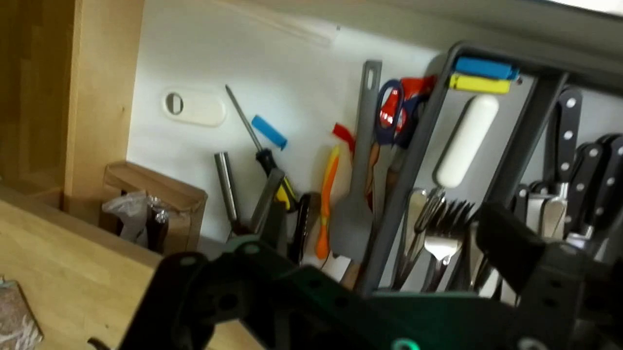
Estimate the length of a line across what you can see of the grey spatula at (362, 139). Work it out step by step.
Real size ≈ 25.4 cm
Edges: (345, 256), (374, 61)
Size in pixels = √((374 − 345)² + (256 − 61)²) = 197 px
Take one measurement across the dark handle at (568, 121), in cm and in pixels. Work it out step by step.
Real size ≈ 9.8 cm
Edges: (563, 182), (571, 88)
Size in pixels = √((571 − 563)² + (182 − 88)²) = 94 px
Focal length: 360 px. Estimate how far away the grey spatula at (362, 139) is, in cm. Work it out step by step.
Depth = focal length × real size ÷ size in pixels = 360 × 25.4 ÷ 197 = 46.4 cm
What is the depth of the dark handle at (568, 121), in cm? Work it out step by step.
Depth = focal length × real size ÷ size in pixels = 360 × 9.8 ÷ 94 = 37.5 cm
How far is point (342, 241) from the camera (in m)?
0.481
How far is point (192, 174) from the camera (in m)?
0.544
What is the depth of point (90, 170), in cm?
50.7
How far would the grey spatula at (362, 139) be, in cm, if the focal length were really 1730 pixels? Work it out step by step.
Depth = focal length × real size ÷ size in pixels = 1730 × 25.4 ÷ 197 = 223.1 cm
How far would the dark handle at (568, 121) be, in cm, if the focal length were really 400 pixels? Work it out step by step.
Depth = focal length × real size ÷ size in pixels = 400 × 9.8 ÷ 94 = 41.7 cm
